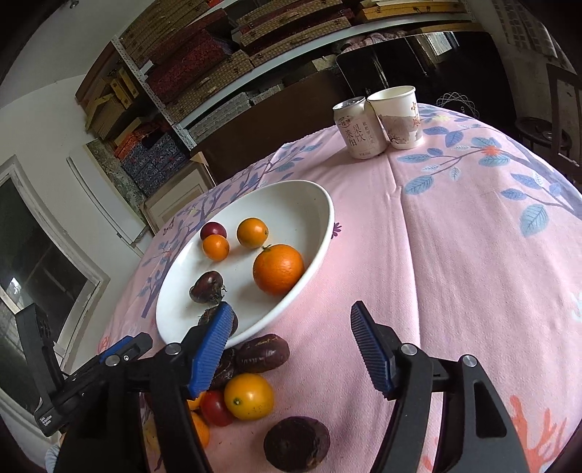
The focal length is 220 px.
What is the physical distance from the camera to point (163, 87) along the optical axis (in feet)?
2.540

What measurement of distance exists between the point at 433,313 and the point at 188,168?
130.8 cm

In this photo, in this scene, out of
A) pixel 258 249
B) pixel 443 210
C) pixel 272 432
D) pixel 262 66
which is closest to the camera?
pixel 272 432

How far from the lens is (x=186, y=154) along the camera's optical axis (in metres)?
1.193

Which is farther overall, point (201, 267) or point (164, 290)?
point (201, 267)

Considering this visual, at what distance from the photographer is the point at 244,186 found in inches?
18.55

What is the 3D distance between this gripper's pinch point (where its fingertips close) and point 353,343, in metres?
0.053

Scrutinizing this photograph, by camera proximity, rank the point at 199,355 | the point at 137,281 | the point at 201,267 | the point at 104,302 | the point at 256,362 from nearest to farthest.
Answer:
the point at 199,355 < the point at 256,362 < the point at 201,267 < the point at 137,281 < the point at 104,302

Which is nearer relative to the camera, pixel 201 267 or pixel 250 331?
pixel 250 331

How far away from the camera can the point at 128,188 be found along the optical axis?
4.154 feet

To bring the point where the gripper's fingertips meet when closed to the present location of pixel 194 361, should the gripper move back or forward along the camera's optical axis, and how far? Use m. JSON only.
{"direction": "back", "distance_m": 0.061}

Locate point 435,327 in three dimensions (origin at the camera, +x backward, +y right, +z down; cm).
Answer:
(-11.6, 9.2, 5.1)

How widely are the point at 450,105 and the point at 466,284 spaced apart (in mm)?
1118

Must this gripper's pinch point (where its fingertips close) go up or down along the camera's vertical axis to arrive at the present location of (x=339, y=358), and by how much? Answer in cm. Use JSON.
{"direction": "down", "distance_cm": 4.0}

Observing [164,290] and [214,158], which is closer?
[164,290]

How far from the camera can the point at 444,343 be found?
10.6cm

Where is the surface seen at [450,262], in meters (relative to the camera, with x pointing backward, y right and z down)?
(-0.137, 0.117, 0.011)

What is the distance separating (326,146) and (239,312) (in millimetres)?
361

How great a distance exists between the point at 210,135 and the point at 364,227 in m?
1.151

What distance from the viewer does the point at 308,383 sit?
0.452 ft

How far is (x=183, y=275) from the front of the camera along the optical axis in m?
0.306

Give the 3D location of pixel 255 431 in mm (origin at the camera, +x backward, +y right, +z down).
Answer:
(-123, -27, 136)

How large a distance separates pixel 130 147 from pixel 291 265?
1.649m

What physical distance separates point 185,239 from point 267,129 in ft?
2.654

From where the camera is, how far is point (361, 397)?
112 millimetres

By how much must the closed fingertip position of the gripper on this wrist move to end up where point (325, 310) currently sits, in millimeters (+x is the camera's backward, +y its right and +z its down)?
(-46, 26, 14)

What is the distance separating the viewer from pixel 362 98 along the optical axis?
0.855 feet
